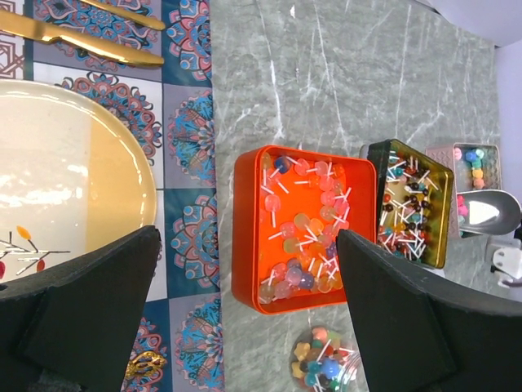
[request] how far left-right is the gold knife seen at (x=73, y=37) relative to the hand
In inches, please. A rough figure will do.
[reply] 7 left
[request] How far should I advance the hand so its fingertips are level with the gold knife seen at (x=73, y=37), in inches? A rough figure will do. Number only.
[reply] 9
